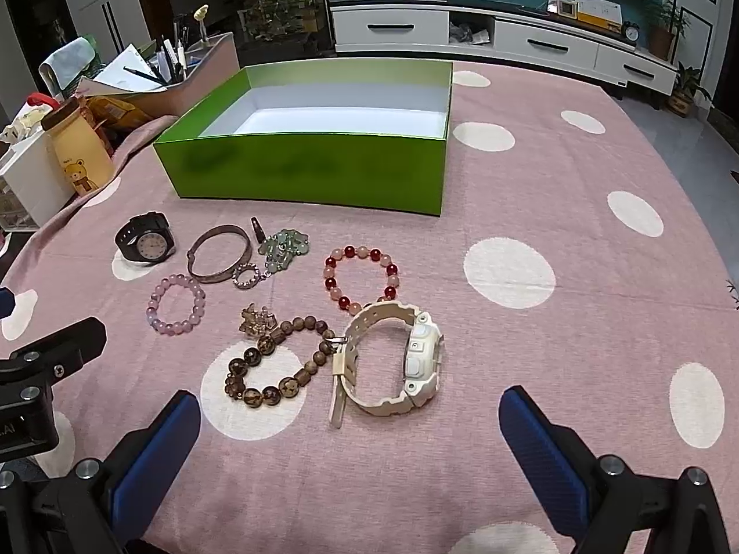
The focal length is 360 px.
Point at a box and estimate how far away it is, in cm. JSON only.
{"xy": [342, 159], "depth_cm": 26.4}
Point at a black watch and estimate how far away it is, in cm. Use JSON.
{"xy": [145, 241], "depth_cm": 27.3}
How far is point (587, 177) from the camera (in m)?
0.310
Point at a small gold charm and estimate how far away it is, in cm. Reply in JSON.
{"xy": [258, 322], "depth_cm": 23.4}
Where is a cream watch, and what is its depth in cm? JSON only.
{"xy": [422, 353], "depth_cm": 17.4}
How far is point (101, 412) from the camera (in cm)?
20.6
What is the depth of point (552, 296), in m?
0.230
